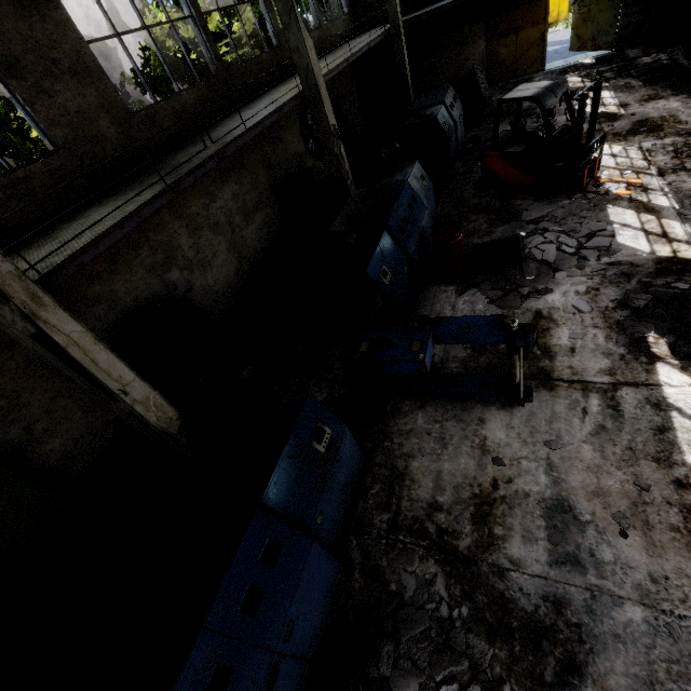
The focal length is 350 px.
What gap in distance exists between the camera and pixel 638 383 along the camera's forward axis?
5172 millimetres

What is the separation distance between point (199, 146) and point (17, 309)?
5.84 metres

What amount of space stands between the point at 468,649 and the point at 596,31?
2496 centimetres

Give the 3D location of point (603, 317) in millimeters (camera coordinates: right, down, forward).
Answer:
(4603, -492, 6176)

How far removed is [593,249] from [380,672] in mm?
8326

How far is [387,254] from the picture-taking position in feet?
23.1

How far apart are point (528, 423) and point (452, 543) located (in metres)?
2.11

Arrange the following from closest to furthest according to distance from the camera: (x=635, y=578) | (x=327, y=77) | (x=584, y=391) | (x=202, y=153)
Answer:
(x=635, y=578) < (x=584, y=391) < (x=202, y=153) < (x=327, y=77)

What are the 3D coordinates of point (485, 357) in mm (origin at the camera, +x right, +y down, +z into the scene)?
(2574, 229, 6359)

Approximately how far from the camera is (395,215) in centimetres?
757

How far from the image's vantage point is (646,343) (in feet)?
18.3

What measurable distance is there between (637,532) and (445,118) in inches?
521

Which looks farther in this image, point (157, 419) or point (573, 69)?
point (573, 69)

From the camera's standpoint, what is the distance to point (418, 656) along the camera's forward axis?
362 cm

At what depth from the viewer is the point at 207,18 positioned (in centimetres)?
1683

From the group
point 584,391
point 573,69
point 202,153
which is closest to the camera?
point 584,391

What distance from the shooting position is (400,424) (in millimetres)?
5938

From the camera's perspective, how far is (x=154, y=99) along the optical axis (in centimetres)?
826

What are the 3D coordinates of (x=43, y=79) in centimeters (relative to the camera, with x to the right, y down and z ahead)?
(-547, -482, 626)

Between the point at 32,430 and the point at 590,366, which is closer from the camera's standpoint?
the point at 590,366

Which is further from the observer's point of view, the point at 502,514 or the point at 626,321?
the point at 626,321

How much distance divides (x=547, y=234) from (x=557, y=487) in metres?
5.83

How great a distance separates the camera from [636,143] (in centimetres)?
995
